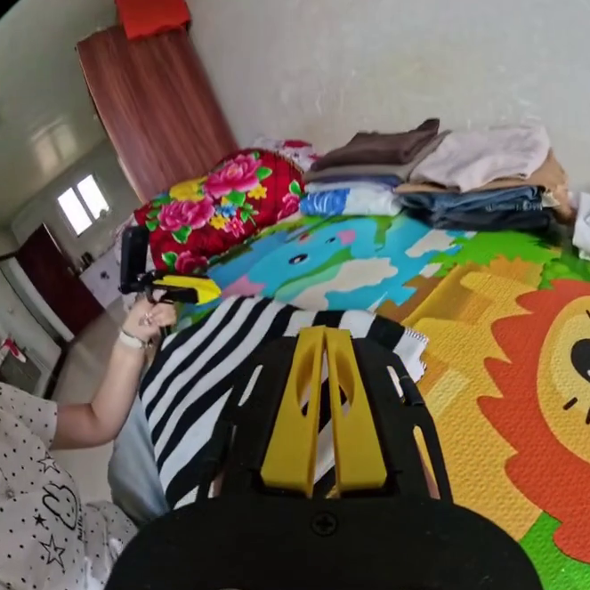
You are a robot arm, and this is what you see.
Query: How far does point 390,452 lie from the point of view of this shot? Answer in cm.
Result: 5.7
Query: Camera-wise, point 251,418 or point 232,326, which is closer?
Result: point 251,418
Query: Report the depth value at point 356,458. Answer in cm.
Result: 5.7
